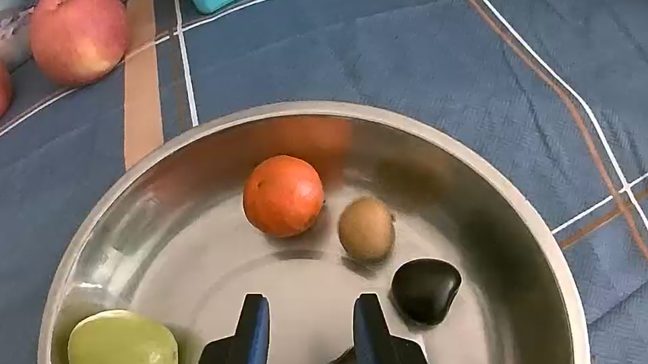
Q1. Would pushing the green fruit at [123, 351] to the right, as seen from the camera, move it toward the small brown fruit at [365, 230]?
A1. yes

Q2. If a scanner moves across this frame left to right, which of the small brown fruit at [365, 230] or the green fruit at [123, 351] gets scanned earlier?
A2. the green fruit

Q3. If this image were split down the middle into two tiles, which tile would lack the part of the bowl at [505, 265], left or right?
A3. left

